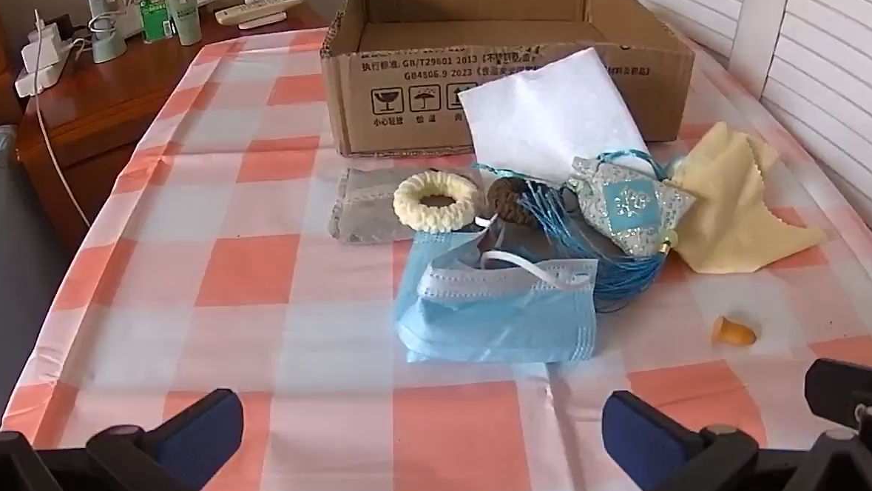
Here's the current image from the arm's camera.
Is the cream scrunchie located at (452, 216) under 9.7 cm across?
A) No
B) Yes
B) Yes
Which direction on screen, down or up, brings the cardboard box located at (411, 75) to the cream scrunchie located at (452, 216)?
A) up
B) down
B) down
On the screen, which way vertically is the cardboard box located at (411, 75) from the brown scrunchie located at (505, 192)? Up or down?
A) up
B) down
A) up
